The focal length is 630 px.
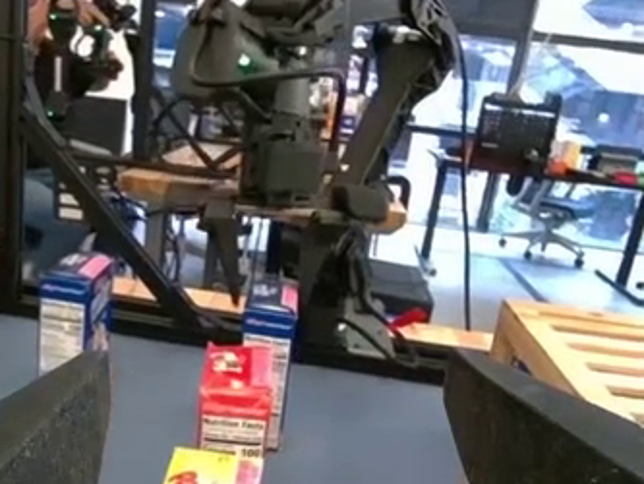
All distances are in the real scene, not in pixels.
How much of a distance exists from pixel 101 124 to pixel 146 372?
5.105 ft

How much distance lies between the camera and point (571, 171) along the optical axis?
4228 mm

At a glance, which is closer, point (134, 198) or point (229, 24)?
point (229, 24)

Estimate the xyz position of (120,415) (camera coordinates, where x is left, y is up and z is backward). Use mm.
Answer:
(173, -148, -516)

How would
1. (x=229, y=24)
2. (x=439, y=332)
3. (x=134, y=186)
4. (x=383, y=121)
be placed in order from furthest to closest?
(x=134, y=186), (x=439, y=332), (x=383, y=121), (x=229, y=24)

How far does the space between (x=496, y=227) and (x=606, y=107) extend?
1.030 m

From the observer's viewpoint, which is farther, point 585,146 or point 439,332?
point 585,146

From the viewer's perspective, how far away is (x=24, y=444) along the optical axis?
67 millimetres

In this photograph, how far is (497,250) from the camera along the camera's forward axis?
481.2 centimetres

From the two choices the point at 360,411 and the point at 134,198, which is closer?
the point at 360,411

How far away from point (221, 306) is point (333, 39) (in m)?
0.373

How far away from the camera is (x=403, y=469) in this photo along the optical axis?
515 mm

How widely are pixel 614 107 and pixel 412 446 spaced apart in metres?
4.476

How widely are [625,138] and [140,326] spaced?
4511 mm

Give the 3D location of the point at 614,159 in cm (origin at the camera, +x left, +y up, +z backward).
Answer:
(-187.9, 52.7, -444.4)

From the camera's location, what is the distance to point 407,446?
55.3cm

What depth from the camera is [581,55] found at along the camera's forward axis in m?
4.430

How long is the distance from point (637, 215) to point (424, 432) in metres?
4.489

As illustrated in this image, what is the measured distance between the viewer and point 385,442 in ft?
1.804

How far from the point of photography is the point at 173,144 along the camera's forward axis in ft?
6.529

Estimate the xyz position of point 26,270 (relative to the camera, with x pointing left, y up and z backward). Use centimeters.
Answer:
(34.2, -3.2, -69.0)

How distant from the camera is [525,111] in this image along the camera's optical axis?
3904 mm

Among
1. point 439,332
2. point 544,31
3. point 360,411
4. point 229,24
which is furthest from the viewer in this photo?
point 544,31
